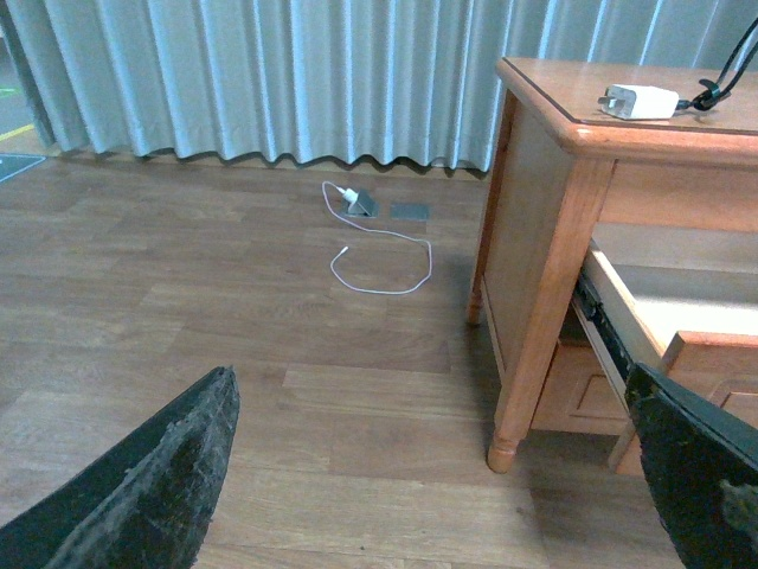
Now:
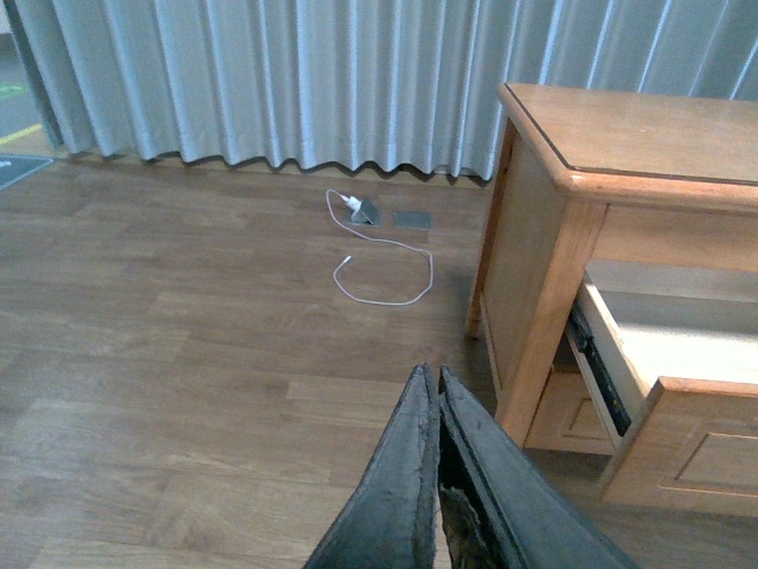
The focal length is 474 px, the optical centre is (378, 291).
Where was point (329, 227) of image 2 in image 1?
[326, 219]
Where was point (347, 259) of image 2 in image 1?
[344, 249]
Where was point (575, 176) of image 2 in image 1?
[581, 129]
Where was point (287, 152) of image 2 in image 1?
[282, 146]
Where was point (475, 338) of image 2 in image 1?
[476, 325]
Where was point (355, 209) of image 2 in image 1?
[352, 201]
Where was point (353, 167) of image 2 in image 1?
[349, 161]
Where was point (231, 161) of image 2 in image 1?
[226, 157]
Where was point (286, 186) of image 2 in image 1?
[281, 180]
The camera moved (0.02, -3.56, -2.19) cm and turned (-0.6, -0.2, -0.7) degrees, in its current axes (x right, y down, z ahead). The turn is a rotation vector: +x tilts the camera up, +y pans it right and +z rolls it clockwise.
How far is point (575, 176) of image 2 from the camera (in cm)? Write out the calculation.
Same point in image 1: (581, 129)
Lens distortion: small
With the camera's turn undone = (581, 129) rotated by (0.6, 0.2, 0.7) degrees = (586, 126)
Parallax in y = 126 - 176 = -50 px
Pixels from centre = 126 - 291 = -165 px
Depth = (focal length * move down - pixels from centre * move ahead) / parallax = (474 * (-3.56) - (-165) * (-2.19)) / (-50) = (-1687.44 - 361.35) / (-50) = -2048.79 / (-50) = 41.0 cm
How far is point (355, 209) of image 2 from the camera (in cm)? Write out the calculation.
Same point in image 1: (352, 201)
Lens distortion: small
With the camera's turn undone = (352, 201) rotated by (0.6, 0.2, 0.7) degrees = (355, 196)
Parallax in y = 196 - 209 = -13 px
Pixels from centre = 196 - 291 = -95 px
Depth = (focal length * move down - pixels from centre * move ahead) / parallax = (474 * (-3.56) - (-95) * (-2.19)) / (-13) = (-1687.44 - 208.05) / (-13) = -1895.49 / (-13) = 145.8 cm
